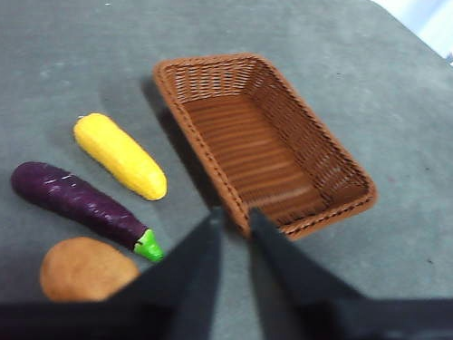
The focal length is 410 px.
Please give distance of the basket near [269, 156] from the tan potato near [81, 268]. [inches] A rough figure will do. Say it as you would aloud.
Answer: Twelve inches.
Does the purple eggplant stretch wider than 2 inches? (yes/no)
Answer: No.
What is the true length of the purple eggplant, not its size in pixels? [inches] A rough figure will do. Say it as you would aloud.
Answer: Six inches.
